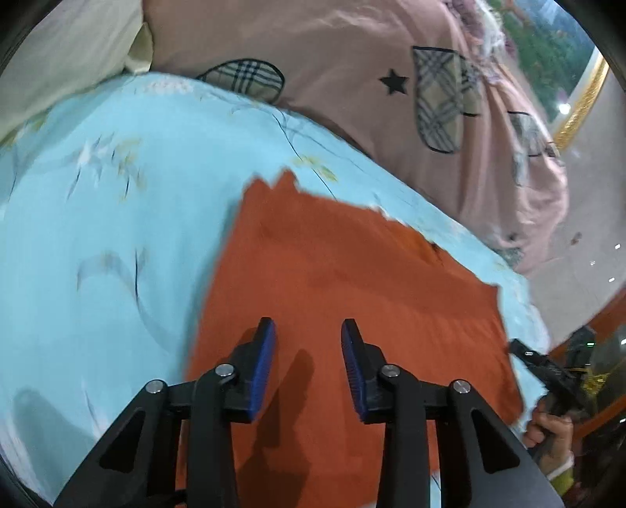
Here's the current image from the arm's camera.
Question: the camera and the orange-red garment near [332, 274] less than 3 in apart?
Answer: No.

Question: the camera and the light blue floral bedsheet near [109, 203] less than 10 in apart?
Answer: Yes.

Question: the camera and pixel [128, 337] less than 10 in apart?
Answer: Yes.

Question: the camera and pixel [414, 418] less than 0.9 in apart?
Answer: No.

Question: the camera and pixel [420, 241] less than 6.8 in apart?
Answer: No.

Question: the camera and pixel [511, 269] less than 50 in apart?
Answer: Yes.

